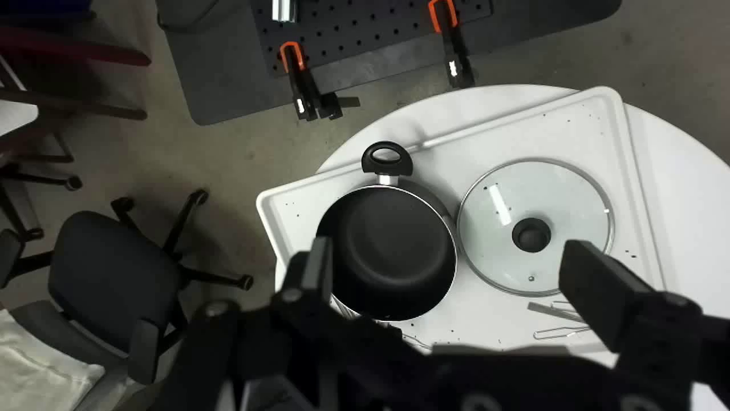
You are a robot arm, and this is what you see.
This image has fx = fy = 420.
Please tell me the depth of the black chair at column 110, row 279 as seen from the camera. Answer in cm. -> 153.4 cm.
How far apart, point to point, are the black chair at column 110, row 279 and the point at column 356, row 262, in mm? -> 1167 mm.
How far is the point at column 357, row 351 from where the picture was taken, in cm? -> 8.8 cm.
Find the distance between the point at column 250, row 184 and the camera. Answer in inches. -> 73.0 in.
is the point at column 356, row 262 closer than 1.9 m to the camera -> Yes.
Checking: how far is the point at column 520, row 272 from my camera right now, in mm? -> 753 mm.
